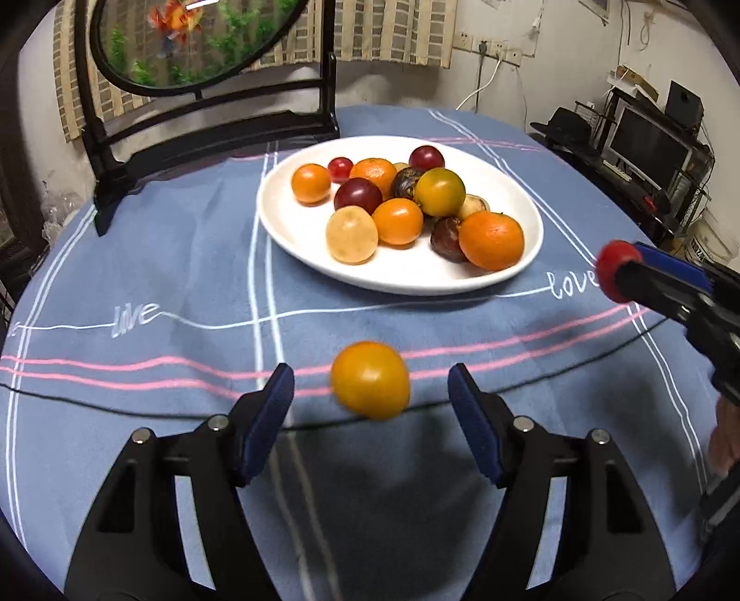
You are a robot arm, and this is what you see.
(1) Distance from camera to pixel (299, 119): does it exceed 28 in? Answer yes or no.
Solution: No.
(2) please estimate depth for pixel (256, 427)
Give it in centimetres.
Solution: 7.5 cm.
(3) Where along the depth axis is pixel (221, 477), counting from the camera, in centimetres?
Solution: 5.2 cm.
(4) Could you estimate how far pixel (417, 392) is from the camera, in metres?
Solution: 0.149 m.
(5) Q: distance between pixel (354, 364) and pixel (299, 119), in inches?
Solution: 13.3 in.
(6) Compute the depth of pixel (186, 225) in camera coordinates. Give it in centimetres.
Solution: 23.0 cm.
